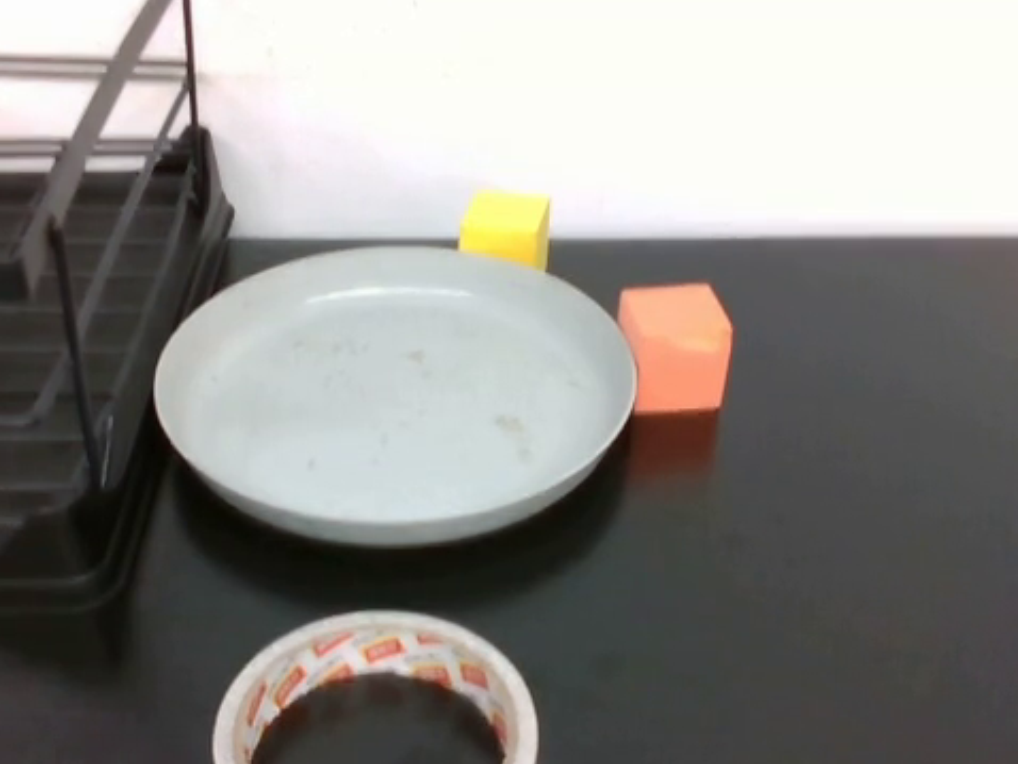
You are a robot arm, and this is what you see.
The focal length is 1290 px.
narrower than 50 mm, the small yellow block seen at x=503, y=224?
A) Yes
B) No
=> A
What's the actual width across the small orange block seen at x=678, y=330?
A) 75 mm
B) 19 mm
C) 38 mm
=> C
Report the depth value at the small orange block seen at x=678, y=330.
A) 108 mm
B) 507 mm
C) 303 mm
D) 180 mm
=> B
